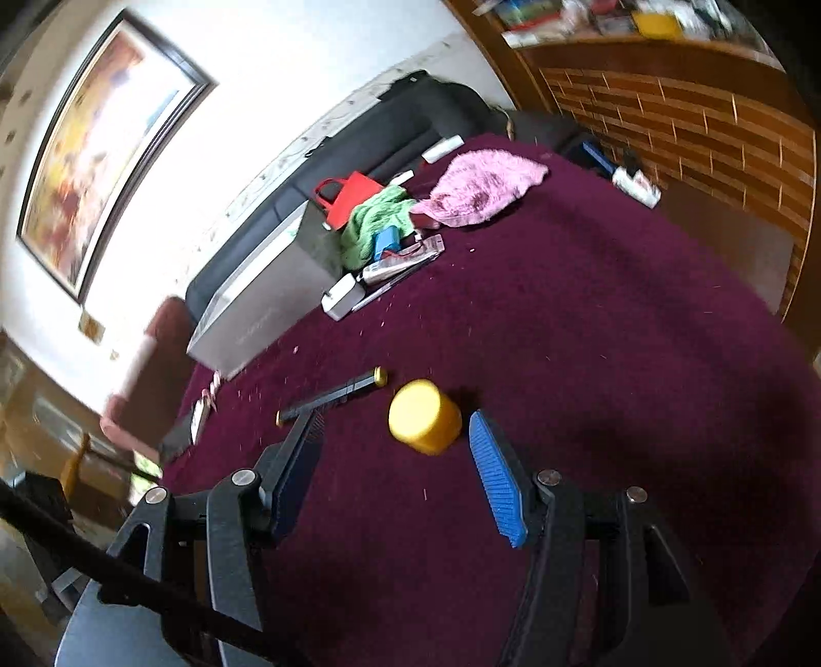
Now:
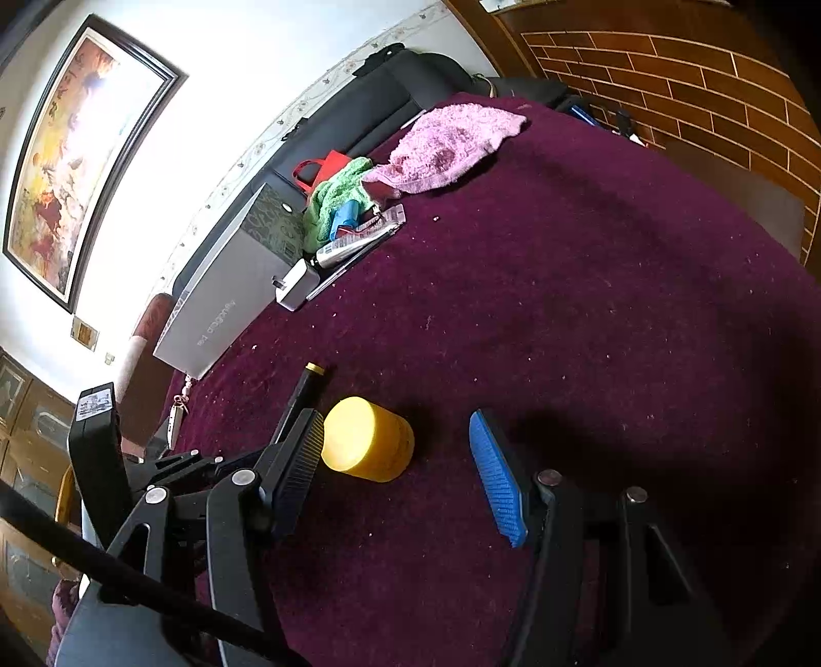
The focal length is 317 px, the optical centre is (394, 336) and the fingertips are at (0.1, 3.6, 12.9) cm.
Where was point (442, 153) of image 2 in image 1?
[479, 195]
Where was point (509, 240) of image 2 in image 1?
[532, 271]
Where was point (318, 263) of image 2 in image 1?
[363, 280]
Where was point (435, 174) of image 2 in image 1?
[472, 212]
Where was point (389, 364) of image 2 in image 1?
[433, 367]
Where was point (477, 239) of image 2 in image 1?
[506, 269]
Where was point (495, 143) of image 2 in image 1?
[522, 190]
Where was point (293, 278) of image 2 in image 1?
[341, 291]
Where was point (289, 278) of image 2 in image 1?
[336, 290]
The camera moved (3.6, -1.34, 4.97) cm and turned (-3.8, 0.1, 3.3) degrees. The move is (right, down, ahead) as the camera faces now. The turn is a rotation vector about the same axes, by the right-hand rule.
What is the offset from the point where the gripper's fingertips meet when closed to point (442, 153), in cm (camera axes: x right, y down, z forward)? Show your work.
Match in image 1: (479, 195)
Lens distortion: too large to triangulate
Estimated depth ≈ 23.4 cm
Right of the camera ≈ 4.1 cm
Down from the camera ≈ -15.5 cm
Offset = (right, down, depth) − fingertips = (4.1, -15.5, 23.4) − (0.1, 3.6, 12.9) = (4.0, -19.1, 10.5) cm
Between the fingers? no
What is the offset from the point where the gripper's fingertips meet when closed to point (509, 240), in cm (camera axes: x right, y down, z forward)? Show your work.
Match in image 1: (532, 271)
Lens distortion: too large to triangulate
Estimated depth ≈ 17.9 cm
Right of the camera ≈ 7.1 cm
Down from the camera ≈ -5.9 cm
Offset = (right, down, depth) − fingertips = (7.1, -5.9, 17.9) − (0.1, 3.6, 12.9) = (7.0, -9.5, 5.0) cm
Between the fingers? no
